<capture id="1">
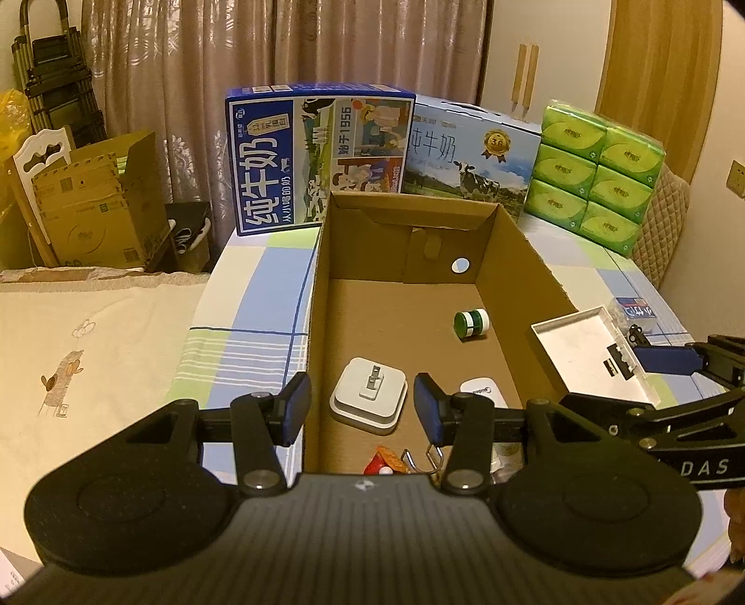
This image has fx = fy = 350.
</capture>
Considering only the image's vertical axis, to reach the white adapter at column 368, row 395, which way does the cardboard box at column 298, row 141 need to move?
down
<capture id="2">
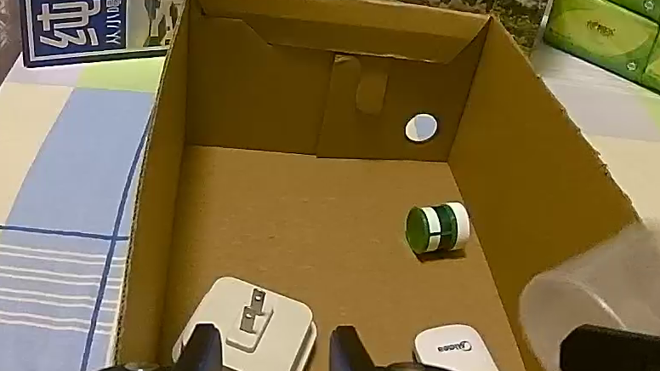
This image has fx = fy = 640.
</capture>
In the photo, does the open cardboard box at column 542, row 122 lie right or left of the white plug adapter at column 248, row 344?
right
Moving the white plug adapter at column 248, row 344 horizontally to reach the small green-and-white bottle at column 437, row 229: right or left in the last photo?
right
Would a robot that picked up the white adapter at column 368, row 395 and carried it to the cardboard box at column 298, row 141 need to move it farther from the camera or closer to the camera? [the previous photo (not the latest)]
farther
